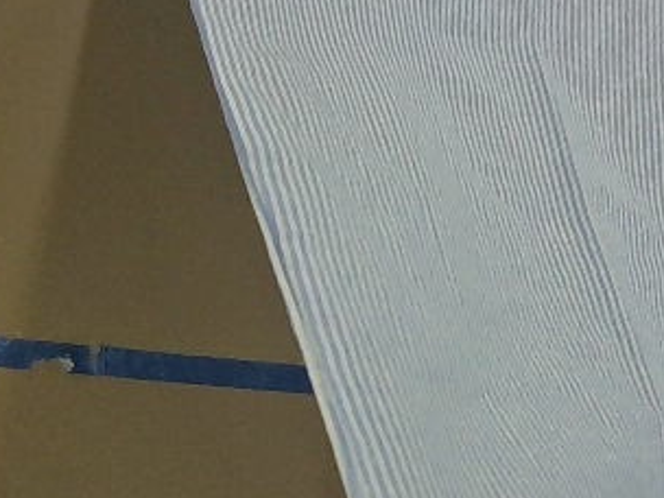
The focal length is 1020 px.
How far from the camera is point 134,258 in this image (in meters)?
0.337

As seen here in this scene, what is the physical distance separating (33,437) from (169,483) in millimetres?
47

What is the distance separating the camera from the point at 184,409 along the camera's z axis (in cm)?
34.4

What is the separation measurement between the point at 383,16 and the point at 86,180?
111 millimetres

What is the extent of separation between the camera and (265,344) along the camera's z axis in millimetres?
348

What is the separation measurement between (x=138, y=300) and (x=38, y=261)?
0.112ft

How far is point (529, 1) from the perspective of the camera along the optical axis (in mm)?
341

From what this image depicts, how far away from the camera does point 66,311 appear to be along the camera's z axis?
33.4 centimetres

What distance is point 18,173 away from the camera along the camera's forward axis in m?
0.327

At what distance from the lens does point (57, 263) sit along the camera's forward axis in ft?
1.090

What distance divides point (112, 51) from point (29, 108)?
0.032 metres

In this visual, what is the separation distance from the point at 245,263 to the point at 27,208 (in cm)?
7.2

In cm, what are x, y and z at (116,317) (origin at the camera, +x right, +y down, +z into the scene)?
(-7.1, 2.3, 33.7)

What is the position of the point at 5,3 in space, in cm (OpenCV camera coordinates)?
(-10.2, -7.7, 32.2)

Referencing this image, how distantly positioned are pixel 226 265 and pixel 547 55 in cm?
12.9

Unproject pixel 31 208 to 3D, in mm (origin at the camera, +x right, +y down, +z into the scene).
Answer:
(-96, -13, 329)

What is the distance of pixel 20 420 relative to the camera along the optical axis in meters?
0.333

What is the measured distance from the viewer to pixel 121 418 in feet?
1.114
